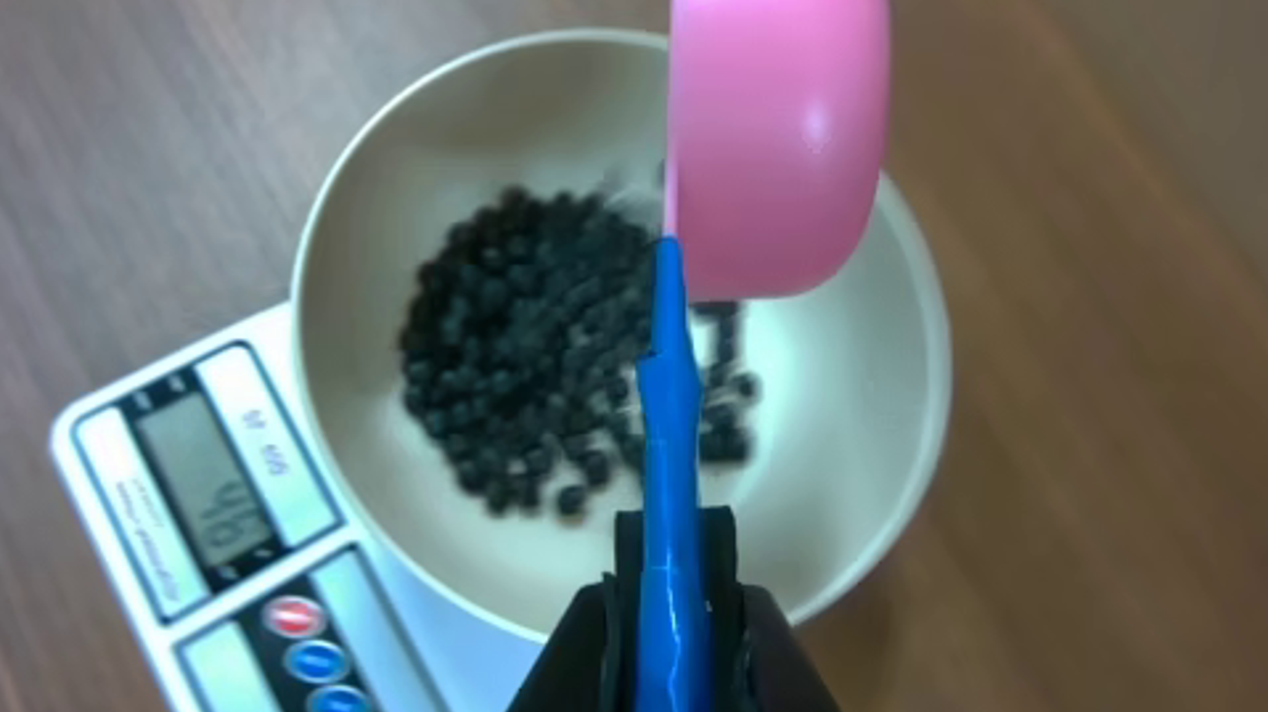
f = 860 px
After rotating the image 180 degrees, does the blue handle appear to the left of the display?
yes
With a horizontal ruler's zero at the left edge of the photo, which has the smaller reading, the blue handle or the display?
the display
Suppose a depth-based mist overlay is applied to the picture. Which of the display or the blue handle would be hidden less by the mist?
the blue handle
